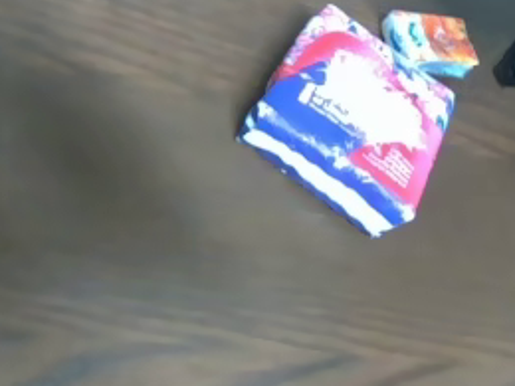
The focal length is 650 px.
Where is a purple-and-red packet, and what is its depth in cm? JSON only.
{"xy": [349, 113], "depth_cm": 44.9}
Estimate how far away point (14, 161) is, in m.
0.410
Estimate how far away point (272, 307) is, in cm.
43.8
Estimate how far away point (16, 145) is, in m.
0.413
